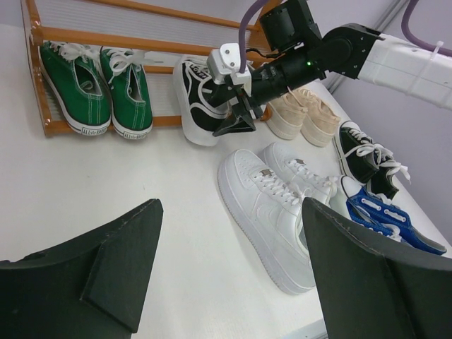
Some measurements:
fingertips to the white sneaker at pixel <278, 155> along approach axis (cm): 31.0
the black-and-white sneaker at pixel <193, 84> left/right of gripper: left
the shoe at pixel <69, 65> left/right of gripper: left
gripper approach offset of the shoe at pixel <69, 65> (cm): 32.5
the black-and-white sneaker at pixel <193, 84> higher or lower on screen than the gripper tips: higher
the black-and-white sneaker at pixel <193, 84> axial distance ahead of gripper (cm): 37.6
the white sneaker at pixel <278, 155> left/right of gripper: right
